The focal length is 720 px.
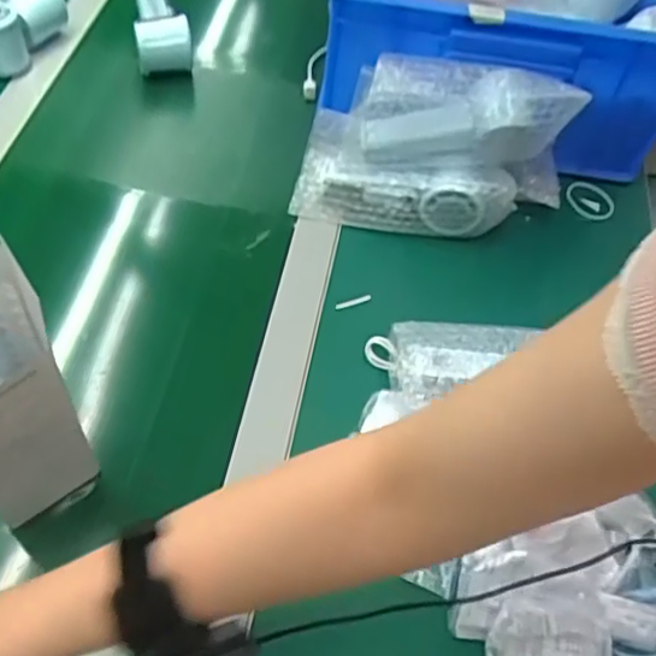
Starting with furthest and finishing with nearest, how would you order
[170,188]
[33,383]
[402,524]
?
[170,188]
[33,383]
[402,524]

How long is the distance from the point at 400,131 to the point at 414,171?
0.123 ft

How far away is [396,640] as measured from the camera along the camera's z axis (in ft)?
1.555

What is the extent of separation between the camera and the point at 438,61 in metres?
0.634

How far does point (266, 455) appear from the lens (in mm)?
798

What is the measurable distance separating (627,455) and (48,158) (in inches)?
28.22

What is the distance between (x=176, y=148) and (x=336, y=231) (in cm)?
24.9

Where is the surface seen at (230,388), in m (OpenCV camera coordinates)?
(-0.108, 0.066, 0.784)

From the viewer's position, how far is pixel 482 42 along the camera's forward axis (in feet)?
2.082

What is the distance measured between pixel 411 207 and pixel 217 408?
1.021 feet

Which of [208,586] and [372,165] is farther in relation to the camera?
[372,165]

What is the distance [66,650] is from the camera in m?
0.317

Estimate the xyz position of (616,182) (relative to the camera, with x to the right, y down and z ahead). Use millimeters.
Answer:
(296, -150, 766)

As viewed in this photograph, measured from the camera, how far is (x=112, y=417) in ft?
2.573

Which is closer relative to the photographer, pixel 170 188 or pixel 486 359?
pixel 486 359

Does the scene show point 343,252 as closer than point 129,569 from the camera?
No

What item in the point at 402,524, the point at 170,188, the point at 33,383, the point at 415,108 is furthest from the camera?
the point at 170,188

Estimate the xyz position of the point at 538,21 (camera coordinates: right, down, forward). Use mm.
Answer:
(176, -258, 623)

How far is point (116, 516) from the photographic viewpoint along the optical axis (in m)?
0.817

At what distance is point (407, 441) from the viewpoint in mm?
303

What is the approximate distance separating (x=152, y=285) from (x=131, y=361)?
9.9cm

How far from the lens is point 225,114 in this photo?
79.9 cm

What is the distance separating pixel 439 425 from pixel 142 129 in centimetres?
62.9
